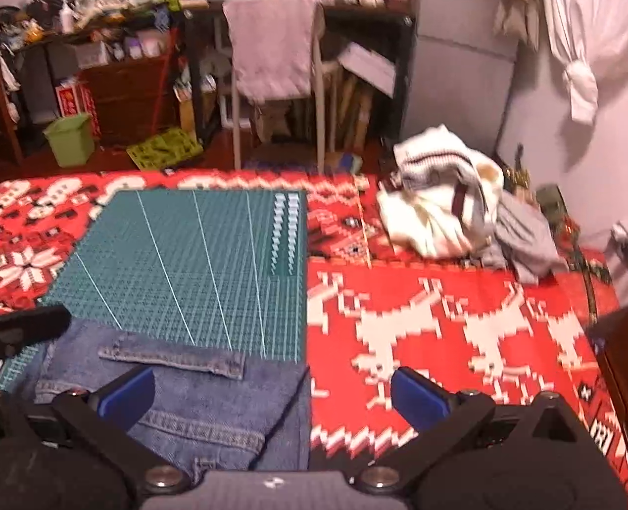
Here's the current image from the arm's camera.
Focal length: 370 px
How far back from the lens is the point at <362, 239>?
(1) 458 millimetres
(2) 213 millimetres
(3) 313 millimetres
1
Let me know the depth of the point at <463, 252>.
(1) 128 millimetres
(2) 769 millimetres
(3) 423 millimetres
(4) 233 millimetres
3
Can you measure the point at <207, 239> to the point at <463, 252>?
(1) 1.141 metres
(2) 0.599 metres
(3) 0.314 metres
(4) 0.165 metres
3
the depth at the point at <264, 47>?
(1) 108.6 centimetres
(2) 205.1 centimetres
1
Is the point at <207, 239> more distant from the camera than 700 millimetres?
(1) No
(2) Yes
1
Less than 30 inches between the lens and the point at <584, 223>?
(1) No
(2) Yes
1
